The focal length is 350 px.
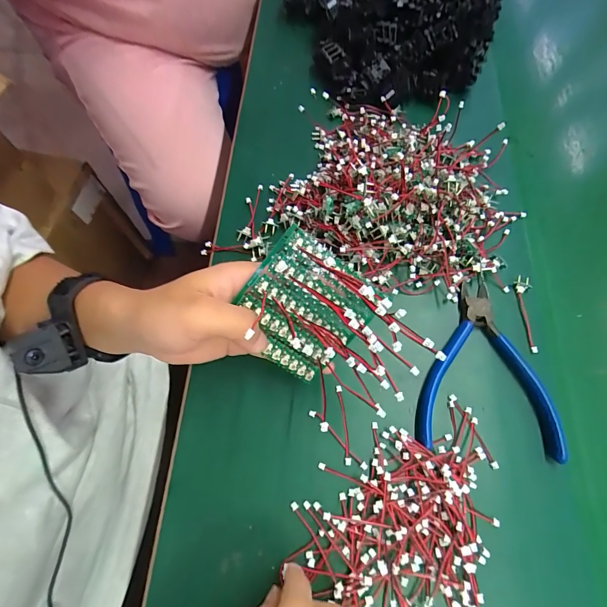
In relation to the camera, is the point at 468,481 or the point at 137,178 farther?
the point at 137,178

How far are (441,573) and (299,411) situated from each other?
13.9 centimetres

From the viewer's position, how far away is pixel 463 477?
250mm

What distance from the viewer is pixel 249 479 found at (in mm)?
254

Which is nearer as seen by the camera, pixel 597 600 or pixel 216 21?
pixel 597 600

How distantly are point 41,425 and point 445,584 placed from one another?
0.344 m

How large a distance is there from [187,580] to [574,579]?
27.6cm

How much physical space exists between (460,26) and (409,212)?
23.0 centimetres

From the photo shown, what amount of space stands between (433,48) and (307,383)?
14.82 inches

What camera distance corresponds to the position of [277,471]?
25.6 cm

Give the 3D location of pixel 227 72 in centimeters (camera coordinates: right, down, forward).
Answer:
(-13.3, -40.7, 61.1)

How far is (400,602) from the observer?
223 mm

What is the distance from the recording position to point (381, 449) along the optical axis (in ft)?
0.850

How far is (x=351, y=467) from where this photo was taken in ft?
0.834

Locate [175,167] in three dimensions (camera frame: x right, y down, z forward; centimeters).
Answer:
(-19.5, -20.8, 52.8)

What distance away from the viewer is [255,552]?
0.237 metres

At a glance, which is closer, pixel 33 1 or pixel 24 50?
pixel 33 1

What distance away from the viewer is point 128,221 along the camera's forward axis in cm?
92.5

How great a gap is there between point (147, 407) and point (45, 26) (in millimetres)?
599

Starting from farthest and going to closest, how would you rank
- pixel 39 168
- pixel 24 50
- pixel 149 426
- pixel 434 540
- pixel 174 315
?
pixel 24 50 > pixel 39 168 > pixel 149 426 > pixel 434 540 > pixel 174 315

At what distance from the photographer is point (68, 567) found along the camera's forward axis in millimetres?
338

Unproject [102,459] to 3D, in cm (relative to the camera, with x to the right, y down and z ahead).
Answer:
(-21.2, 16.4, 36.6)

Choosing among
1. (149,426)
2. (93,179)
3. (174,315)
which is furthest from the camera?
(93,179)
